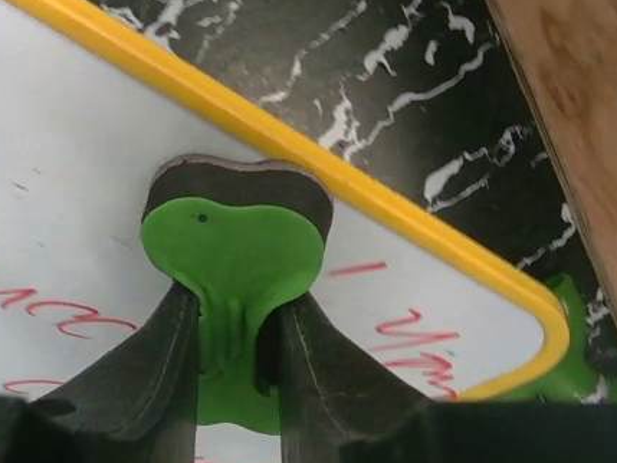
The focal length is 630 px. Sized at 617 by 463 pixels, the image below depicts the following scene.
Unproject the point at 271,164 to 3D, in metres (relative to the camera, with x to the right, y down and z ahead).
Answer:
(-0.008, -0.013, 0.125)

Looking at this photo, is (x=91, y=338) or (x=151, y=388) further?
(x=91, y=338)

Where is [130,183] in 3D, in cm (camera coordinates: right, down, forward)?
(-3.9, -1.1, 13.4)

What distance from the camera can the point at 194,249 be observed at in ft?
0.40

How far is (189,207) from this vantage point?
115 mm

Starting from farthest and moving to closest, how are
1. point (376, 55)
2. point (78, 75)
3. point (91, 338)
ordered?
point (376, 55), point (91, 338), point (78, 75)

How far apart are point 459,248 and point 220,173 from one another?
58 mm

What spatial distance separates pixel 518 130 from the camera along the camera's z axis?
0.33 m

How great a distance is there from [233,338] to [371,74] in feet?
0.70

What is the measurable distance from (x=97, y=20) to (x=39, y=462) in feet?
0.30

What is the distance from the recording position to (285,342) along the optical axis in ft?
0.35

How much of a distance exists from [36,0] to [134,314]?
95 mm

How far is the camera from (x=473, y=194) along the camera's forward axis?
32.9 cm

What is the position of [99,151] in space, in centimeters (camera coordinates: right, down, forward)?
(-4.4, -1.7, 12.7)

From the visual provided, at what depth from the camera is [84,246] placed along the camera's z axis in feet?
0.50

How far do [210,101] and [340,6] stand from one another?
8.44 inches

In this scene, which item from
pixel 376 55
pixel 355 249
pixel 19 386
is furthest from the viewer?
pixel 376 55

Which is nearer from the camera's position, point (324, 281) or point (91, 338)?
point (324, 281)

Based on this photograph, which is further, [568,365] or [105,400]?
[568,365]

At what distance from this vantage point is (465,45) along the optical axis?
319 mm

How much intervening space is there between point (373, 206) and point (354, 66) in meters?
0.20

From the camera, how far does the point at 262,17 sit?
0.31 meters

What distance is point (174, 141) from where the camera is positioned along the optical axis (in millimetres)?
124
